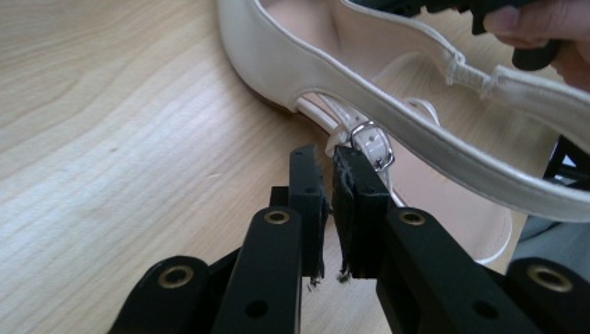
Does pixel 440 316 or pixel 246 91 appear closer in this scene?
pixel 440 316

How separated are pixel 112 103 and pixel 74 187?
0.134 feet

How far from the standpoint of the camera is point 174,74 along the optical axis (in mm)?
154

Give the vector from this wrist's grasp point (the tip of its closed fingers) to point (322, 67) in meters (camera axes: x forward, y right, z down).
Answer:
(0.002, 0.000, -0.039)

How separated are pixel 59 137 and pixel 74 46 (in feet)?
0.147

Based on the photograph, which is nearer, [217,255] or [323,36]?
[217,255]

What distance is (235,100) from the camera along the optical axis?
0.164 metres

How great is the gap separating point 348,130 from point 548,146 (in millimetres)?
260

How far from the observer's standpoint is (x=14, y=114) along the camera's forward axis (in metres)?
0.123

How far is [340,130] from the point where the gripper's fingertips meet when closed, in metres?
0.030

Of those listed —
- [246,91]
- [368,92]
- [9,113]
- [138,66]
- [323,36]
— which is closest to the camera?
[368,92]

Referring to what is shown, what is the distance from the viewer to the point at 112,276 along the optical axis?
0.122m

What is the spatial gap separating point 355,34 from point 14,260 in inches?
7.56

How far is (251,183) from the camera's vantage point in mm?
156

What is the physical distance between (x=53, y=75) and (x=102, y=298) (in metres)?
0.098

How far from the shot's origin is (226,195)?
0.488 feet

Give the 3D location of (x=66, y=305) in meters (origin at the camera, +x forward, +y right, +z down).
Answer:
(0.114, -0.087, 0.053)

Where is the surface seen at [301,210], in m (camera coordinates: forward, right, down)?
(0.081, 0.002, 0.012)

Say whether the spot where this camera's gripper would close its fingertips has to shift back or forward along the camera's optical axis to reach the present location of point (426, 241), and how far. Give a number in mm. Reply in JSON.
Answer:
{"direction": "back", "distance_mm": 47}

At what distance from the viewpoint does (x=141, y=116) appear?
14.3 centimetres

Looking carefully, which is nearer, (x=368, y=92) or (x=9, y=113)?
(x=368, y=92)

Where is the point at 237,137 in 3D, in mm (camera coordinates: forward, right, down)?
(159, -31, -16)

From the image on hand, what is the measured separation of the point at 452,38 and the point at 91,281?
307mm

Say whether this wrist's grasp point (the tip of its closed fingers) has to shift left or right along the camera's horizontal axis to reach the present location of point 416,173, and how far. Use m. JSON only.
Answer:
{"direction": "right", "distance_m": 0.071}

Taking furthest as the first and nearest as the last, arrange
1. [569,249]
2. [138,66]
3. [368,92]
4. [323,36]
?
[569,249] > [323,36] > [138,66] > [368,92]

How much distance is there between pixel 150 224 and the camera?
13.2 centimetres

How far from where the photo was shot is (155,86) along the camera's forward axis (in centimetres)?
14.9
